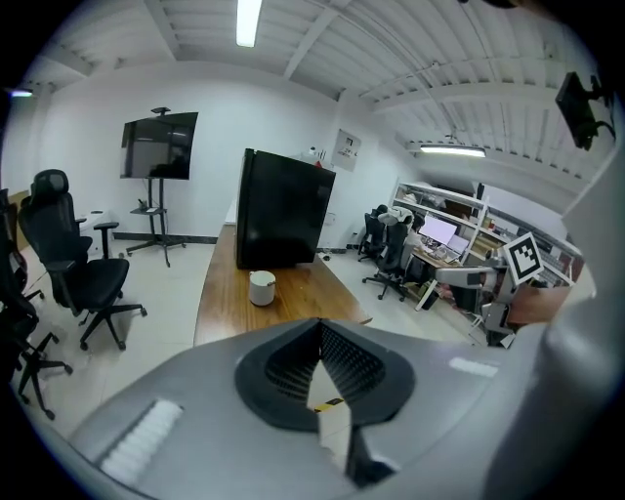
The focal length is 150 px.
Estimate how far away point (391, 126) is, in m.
2.301
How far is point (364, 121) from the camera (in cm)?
201.2
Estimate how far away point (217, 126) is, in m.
1.371
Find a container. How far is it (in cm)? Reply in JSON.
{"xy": [263, 287], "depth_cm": 42.6}
